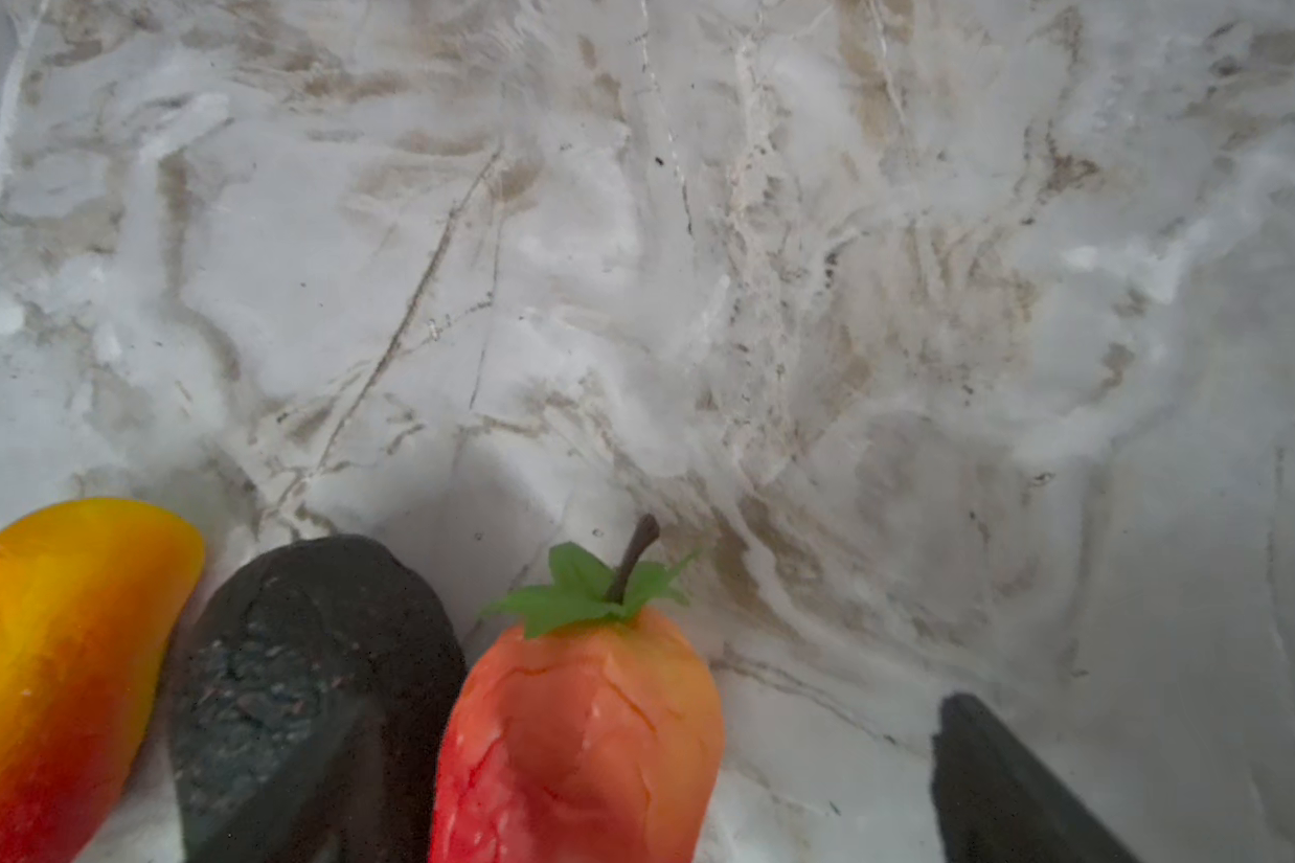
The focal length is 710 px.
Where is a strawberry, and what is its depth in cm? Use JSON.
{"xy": [581, 754], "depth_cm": 10.8}
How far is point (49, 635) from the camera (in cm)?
14.1
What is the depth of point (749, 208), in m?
0.180
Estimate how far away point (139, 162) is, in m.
0.206
